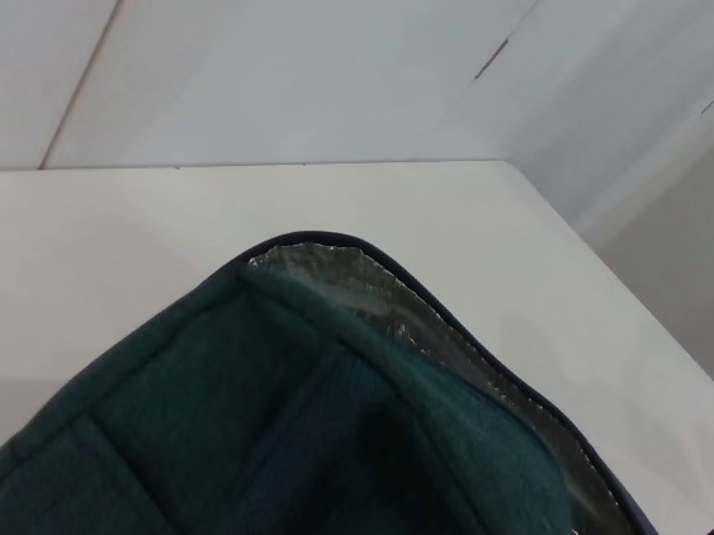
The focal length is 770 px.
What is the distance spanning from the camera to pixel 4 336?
0.367 meters

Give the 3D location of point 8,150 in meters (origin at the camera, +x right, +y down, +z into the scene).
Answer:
(-0.192, -0.065, 0.427)

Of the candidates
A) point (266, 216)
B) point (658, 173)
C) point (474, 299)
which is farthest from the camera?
point (658, 173)

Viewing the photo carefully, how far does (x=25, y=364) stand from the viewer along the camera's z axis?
0.364 metres

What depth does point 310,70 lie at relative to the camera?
1.755 ft

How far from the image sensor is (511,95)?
78.1 centimetres

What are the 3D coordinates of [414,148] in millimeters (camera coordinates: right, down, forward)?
(55, -114, 744)

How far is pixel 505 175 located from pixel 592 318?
21.1 cm

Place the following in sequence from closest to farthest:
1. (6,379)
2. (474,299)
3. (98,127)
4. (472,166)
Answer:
(6,379) < (98,127) < (474,299) < (472,166)

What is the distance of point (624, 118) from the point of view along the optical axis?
1081 millimetres

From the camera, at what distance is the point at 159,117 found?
18.94 inches

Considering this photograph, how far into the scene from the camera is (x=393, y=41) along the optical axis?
1.869 ft

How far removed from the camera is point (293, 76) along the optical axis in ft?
1.741

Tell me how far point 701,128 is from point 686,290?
1.535ft

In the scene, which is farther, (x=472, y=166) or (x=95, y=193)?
(x=472, y=166)

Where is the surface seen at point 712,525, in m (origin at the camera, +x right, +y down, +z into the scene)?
(0.286, 0.209, 0.633)

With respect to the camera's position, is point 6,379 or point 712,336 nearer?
point 6,379

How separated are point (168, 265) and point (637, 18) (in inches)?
23.37

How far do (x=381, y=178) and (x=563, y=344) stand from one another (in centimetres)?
22.3

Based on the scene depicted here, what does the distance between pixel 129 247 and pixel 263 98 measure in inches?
5.70

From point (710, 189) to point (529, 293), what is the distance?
1161mm

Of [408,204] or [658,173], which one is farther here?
[658,173]

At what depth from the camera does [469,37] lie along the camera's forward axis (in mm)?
632
